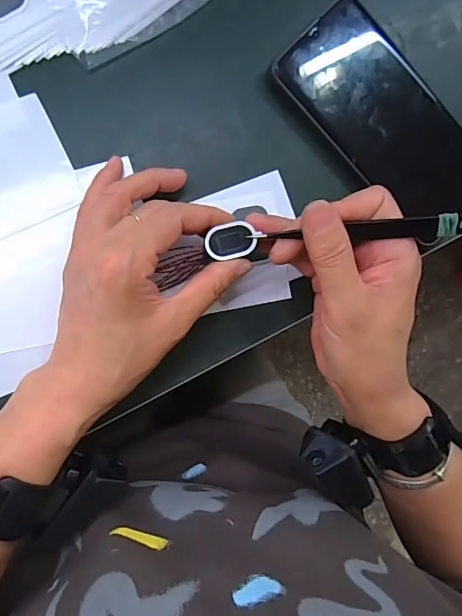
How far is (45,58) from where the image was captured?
0.265m

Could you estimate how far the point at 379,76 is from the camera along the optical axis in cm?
29.2

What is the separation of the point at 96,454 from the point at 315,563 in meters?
0.145

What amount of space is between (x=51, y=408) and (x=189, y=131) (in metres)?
0.192

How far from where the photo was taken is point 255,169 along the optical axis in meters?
0.296

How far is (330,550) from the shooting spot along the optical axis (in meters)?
0.250

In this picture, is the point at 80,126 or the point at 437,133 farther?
the point at 437,133

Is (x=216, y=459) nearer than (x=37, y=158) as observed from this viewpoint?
No

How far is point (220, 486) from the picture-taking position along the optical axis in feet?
1.029

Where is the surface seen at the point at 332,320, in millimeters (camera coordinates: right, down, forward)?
(55, 7, 242)

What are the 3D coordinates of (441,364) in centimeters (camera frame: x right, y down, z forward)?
(52.1, 14.1, 112.2)

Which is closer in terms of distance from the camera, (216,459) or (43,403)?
(43,403)

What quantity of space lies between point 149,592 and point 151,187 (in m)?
0.222

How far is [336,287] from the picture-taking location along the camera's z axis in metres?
0.235

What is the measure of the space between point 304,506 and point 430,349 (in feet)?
3.137

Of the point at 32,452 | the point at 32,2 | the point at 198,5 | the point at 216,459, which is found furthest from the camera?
the point at 216,459

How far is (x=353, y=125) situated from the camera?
0.954ft

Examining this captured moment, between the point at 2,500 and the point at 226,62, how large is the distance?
29.2 cm

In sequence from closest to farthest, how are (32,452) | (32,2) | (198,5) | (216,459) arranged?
(32,452) < (32,2) < (198,5) < (216,459)

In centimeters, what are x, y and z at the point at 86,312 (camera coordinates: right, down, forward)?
(-7.5, 0.2, 22.0)

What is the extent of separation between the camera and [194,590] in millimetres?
222

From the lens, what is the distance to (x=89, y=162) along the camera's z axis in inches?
10.81

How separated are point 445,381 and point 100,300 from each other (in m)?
1.104
